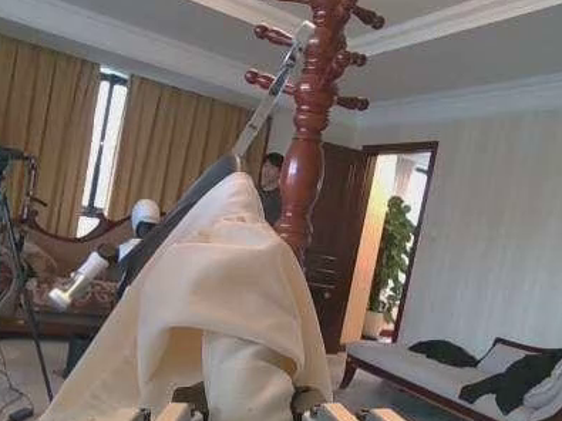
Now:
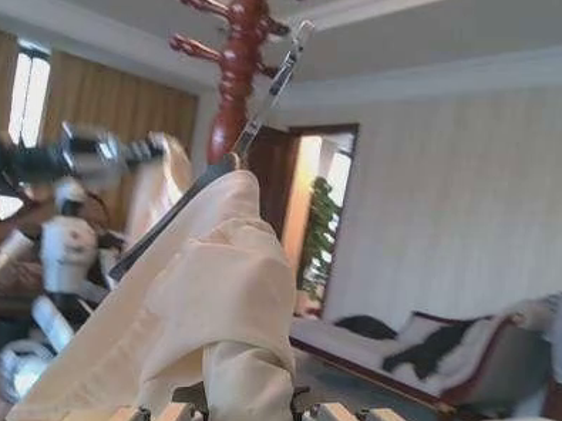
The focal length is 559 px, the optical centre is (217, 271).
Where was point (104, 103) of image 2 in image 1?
[179, 125]
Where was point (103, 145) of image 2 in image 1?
moved
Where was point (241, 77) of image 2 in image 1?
[316, 110]
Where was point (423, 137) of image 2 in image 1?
[506, 155]
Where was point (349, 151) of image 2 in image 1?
[427, 169]
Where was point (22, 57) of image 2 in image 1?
[103, 84]
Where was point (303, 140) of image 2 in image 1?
[379, 158]
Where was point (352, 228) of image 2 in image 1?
[429, 249]
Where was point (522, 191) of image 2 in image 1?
out of view
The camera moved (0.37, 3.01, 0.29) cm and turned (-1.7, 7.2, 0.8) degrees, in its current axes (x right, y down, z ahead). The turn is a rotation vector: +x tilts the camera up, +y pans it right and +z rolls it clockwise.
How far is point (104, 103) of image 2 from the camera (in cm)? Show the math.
Match in image 1: (179, 125)
Lens distortion: small
Without the rotation = (179, 125) rotated by (1.7, -7.2, -0.8) degrees = (105, 106)
Shift in y = 106 - 103 = 3 px, too small to triangulate
Depth by eye ≈ 534.6 cm
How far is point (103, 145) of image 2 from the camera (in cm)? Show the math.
Match in image 1: it moved, so can't triangulate
Depth by eye ≈ 56.4 cm
